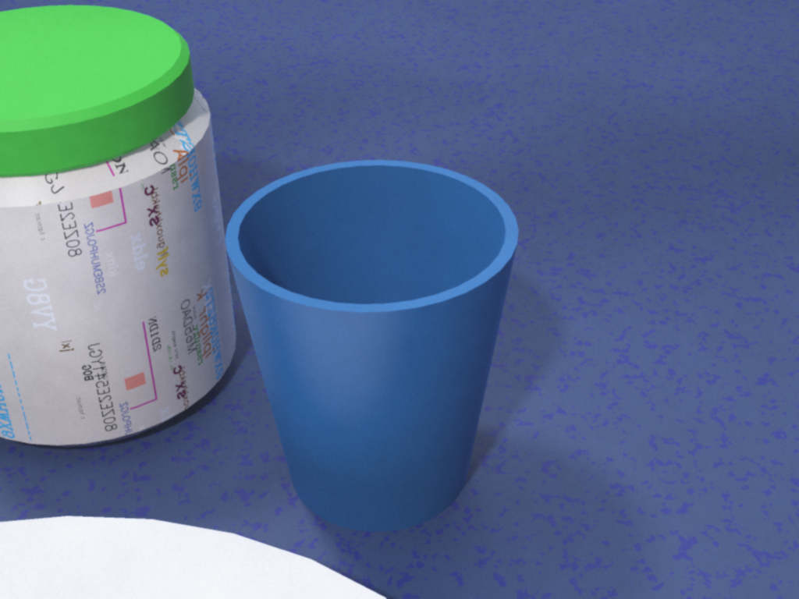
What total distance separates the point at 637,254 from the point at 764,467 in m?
0.111

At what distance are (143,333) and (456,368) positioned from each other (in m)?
0.092

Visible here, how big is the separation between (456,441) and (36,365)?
4.43 inches

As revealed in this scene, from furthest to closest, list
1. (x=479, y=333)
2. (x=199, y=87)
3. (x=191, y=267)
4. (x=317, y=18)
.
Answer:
(x=317, y=18)
(x=199, y=87)
(x=191, y=267)
(x=479, y=333)

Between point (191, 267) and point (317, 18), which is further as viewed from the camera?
point (317, 18)

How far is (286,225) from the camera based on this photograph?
0.294 meters

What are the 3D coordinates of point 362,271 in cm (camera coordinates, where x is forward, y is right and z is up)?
(31.1, -1.0, 0.8)

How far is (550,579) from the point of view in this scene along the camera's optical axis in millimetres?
281

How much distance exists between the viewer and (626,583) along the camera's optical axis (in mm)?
280

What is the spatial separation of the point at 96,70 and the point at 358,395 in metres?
0.109

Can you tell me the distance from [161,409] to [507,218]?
0.116 m

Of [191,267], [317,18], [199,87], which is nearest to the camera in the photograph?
[191,267]

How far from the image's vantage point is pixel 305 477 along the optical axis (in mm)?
292

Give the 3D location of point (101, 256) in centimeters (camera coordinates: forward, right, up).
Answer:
(28.6, -7.5, 1.1)

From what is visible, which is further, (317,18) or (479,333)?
(317,18)

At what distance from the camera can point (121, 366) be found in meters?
0.306

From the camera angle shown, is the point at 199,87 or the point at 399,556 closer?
the point at 399,556

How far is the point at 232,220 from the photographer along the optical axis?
27.5 centimetres

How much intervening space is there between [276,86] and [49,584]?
312 mm

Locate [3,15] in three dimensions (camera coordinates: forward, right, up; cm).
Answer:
(32.2, -11.2, 8.1)

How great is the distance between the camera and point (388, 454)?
0.274m

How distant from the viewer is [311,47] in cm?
56.5

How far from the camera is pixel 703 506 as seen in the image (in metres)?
0.301
